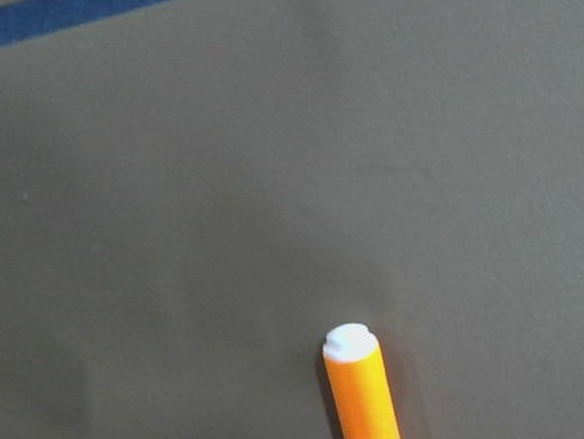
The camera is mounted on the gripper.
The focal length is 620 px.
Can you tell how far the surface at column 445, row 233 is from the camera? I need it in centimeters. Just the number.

17.8

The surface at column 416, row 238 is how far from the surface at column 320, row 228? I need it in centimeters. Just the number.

2.8

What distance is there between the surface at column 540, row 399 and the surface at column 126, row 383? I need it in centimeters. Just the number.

12.4

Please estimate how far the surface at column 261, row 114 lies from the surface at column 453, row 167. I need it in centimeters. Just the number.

5.6

